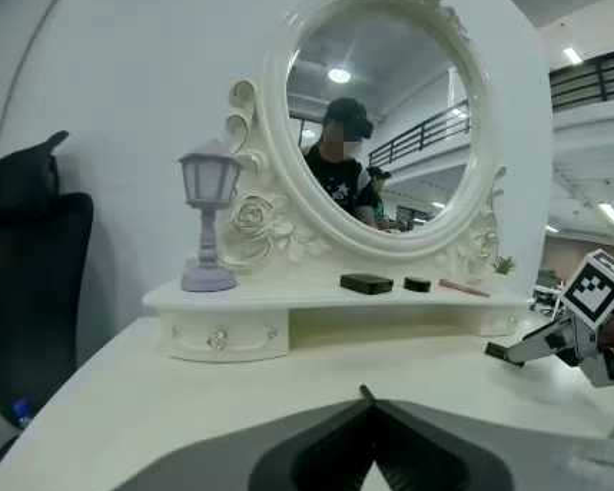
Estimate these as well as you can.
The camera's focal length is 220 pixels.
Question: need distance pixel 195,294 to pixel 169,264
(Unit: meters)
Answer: about 0.231 m

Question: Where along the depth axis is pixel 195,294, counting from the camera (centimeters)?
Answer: about 26.2 cm

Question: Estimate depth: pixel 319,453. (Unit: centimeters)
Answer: about 5.4 cm

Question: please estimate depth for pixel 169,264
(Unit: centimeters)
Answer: about 43.9 cm

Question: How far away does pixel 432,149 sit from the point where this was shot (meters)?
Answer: about 3.611 m

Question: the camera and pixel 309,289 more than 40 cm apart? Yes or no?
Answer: no

